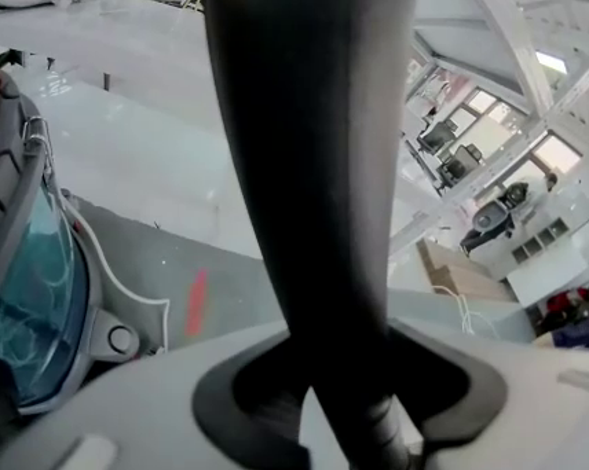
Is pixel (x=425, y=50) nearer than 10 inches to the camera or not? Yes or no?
no
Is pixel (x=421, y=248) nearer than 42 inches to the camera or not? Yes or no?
no
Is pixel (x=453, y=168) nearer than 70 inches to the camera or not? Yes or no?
no
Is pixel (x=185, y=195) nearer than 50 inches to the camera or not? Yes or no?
yes
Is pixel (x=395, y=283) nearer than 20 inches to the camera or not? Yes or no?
no
